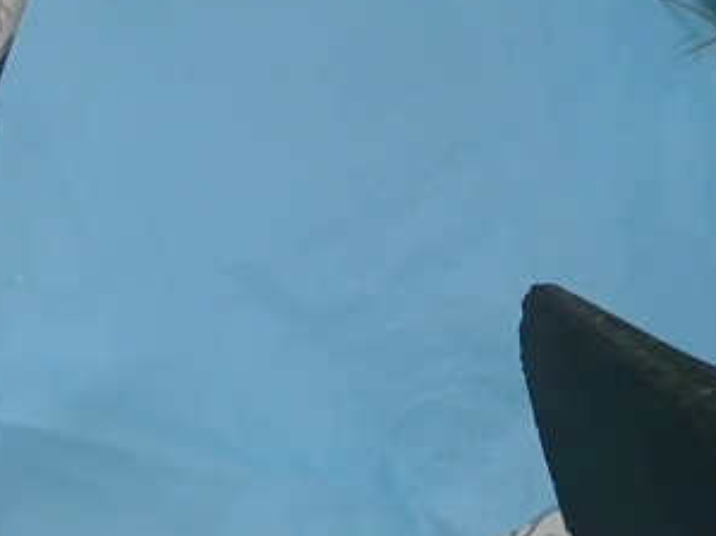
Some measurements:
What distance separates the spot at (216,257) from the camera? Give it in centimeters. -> The camera is 33.2cm from the spot at (216,257).
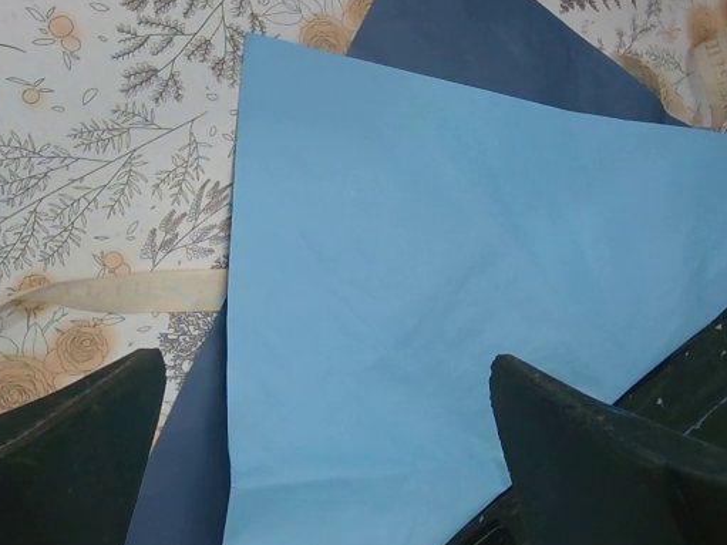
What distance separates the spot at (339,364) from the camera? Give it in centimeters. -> The camera is 35.2cm from the spot at (339,364).
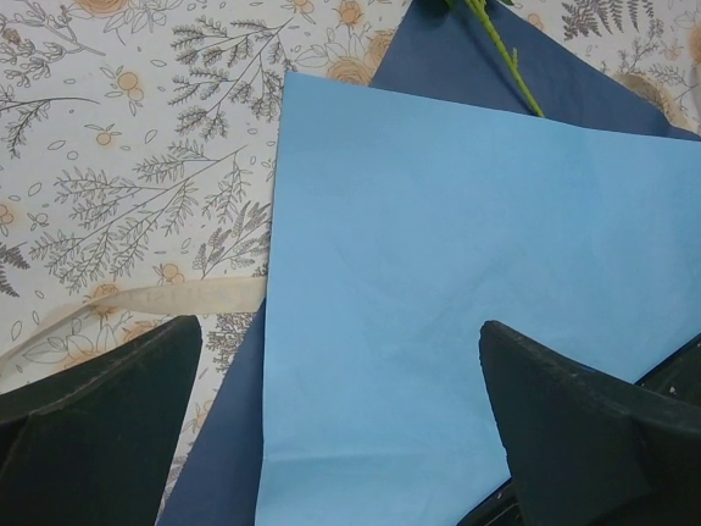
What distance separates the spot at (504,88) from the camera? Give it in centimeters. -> The camera is 39.9cm from the spot at (504,88).
